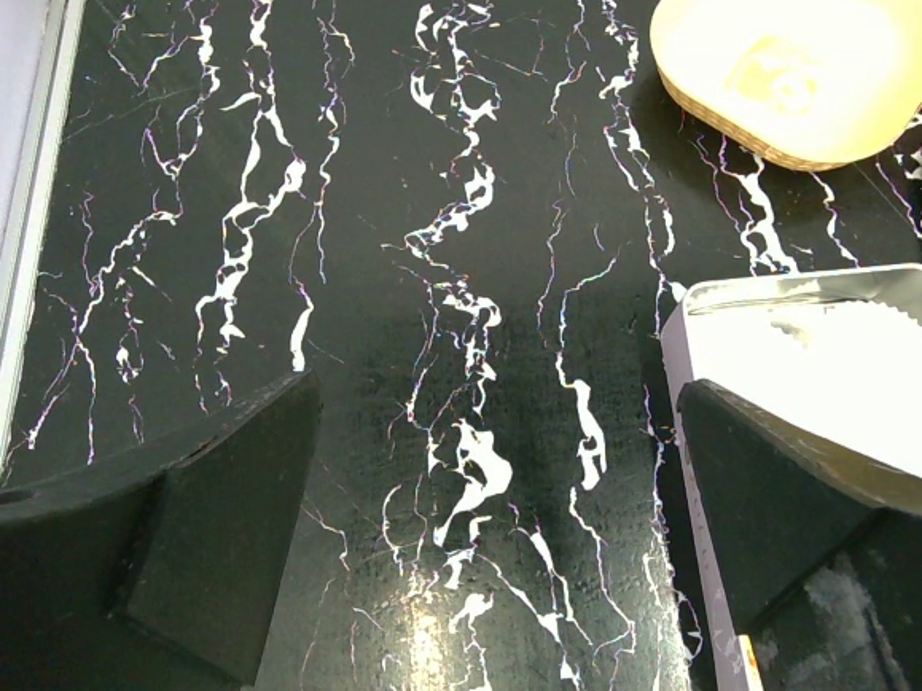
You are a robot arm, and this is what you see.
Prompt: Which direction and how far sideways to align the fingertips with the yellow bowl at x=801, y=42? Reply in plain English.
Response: The lateral move that lines the hand up with the yellow bowl at x=801, y=42 is 0.171 metres right.

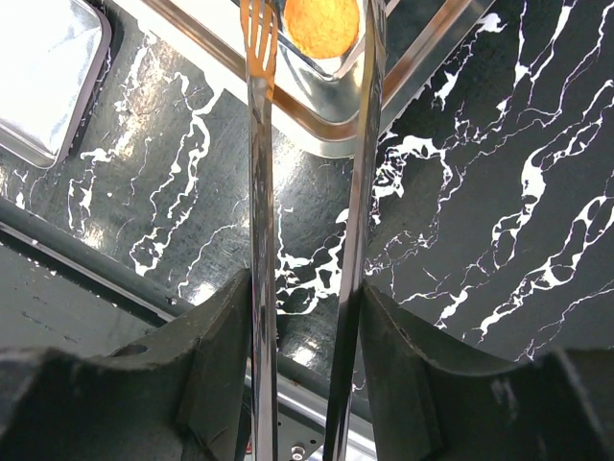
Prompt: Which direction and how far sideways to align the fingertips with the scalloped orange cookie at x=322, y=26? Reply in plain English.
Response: The lateral move that lines the hand up with the scalloped orange cookie at x=322, y=26 is 0.009 metres right.

